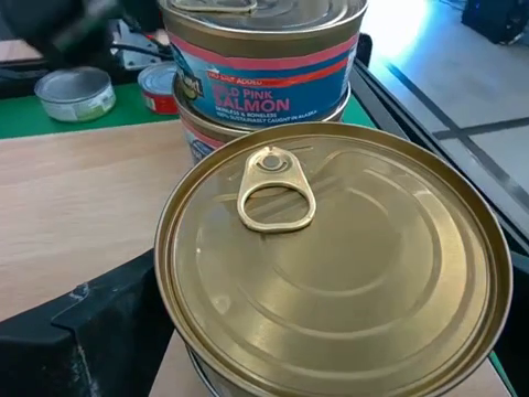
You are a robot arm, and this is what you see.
tool-frame move to the gold can located at (332, 259) ... 0.003 m left, 0.013 m up, 0.022 m back
